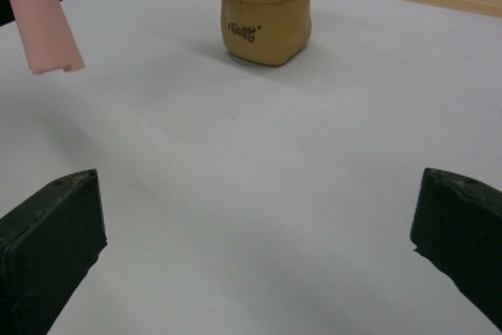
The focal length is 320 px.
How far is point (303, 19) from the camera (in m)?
0.275
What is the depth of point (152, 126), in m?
0.261
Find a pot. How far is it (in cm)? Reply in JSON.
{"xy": [268, 27], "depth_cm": 26.4}
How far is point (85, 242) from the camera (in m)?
0.082
